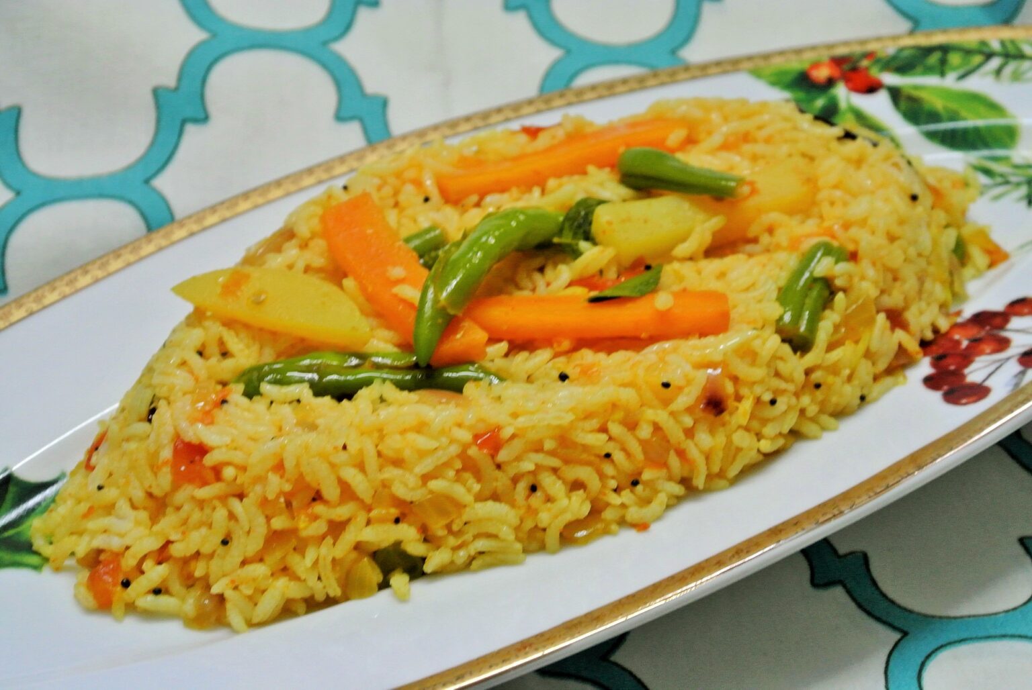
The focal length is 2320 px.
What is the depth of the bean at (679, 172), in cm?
58.5
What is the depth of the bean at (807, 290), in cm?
55.3
